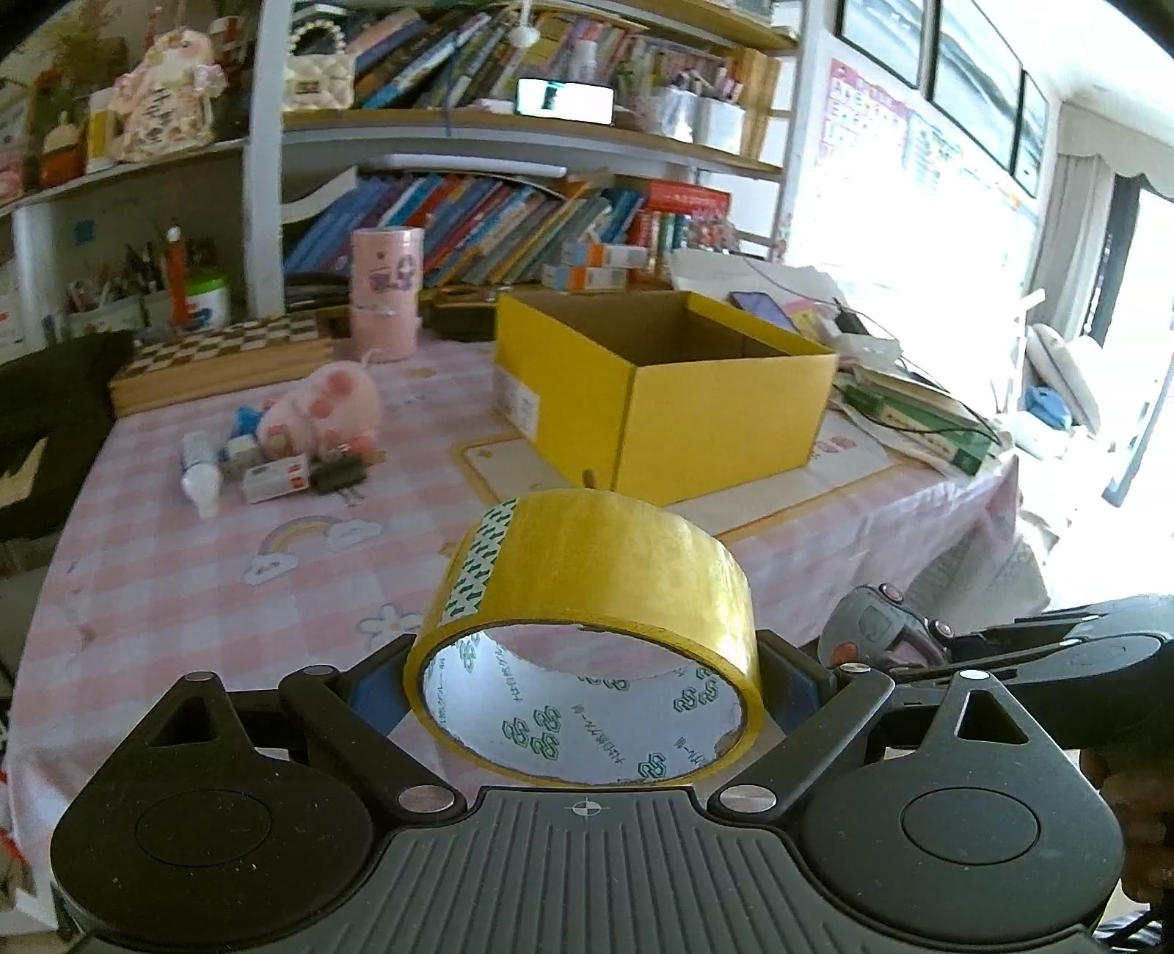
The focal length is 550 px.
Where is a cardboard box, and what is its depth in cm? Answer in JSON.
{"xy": [662, 398], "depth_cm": 35.9}
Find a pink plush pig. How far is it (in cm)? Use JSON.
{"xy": [336, 409], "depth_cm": 39.6}
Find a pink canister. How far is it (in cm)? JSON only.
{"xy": [389, 256], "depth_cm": 55.7}
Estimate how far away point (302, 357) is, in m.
0.553
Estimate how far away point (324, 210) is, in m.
0.659
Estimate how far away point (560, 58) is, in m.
0.676
